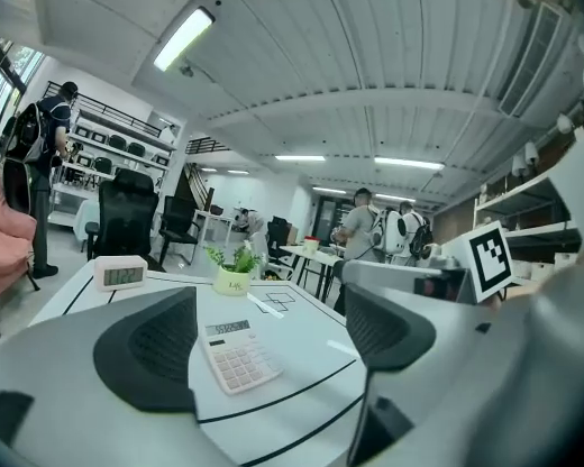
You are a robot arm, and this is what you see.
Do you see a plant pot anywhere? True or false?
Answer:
true
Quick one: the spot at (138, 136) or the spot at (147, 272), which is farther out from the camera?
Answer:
spot at (138, 136)
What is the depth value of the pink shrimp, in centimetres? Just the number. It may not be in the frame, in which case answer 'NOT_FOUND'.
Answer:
NOT_FOUND
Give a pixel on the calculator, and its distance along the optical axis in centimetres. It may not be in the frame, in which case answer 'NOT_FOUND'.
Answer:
(238, 354), 30 cm
